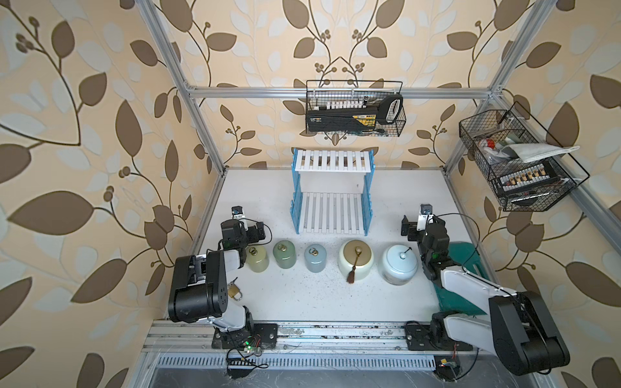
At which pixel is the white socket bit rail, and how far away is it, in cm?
(330, 105), 84.5 cm
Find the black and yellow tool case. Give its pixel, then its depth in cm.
(388, 112), 88.4 cm
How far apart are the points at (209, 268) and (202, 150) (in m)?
0.801
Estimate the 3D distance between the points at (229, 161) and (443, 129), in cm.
105.5
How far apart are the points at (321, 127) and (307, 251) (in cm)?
45.3
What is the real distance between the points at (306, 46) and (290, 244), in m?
0.702
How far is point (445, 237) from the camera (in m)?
0.657
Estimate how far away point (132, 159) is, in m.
0.696
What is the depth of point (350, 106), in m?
0.853
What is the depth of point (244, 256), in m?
0.742
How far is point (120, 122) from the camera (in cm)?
64.2
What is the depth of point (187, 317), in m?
0.443
